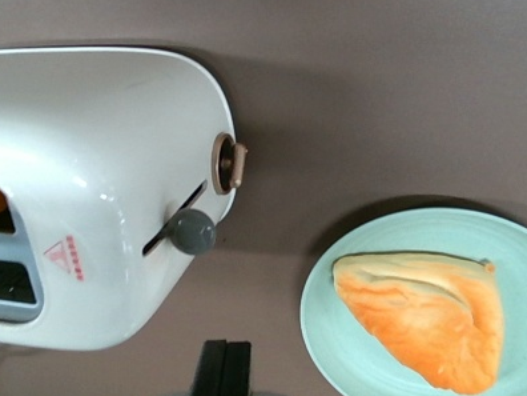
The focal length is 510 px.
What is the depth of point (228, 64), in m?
0.34
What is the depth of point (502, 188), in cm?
33.3
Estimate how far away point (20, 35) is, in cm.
37.3
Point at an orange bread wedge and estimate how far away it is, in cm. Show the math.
Pixel: (431, 306)
Opposite edges: (359, 323), (503, 323)
Size in the image = 503 − 359 = 144 px
Physical size ≈ 9.6 cm
Depth = focal length × physical size / size in the image = 510 × 9.6 / 144 = 34.0 cm
